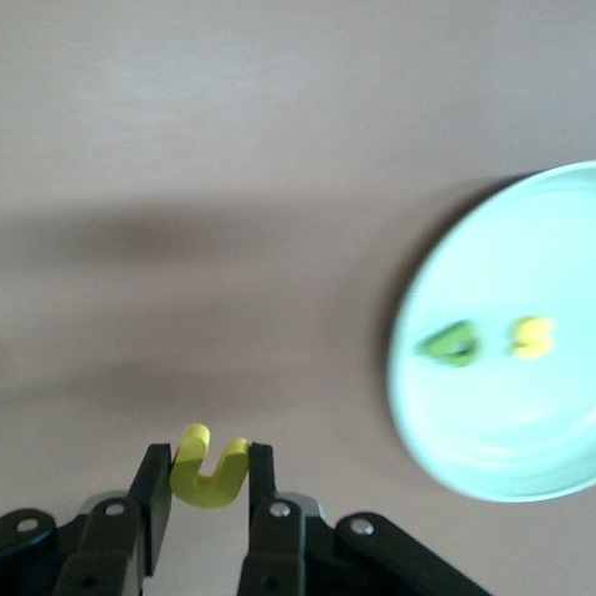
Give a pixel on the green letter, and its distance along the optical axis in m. (451, 343), 0.271 m
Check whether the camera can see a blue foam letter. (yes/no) no
